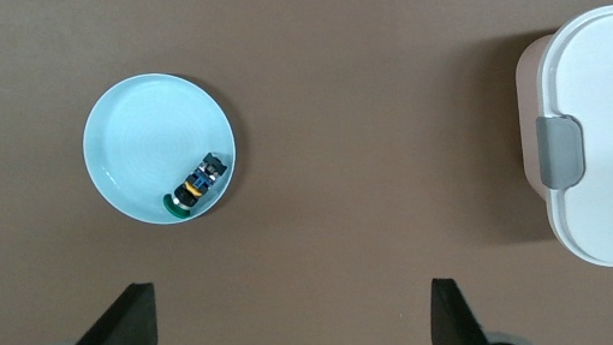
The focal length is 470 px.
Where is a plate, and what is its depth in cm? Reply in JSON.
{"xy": [155, 124], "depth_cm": 56.6}
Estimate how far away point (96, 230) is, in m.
0.591
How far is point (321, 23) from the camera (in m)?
0.546
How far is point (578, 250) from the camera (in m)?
0.424
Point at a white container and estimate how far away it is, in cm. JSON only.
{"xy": [612, 89], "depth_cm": 39.8}
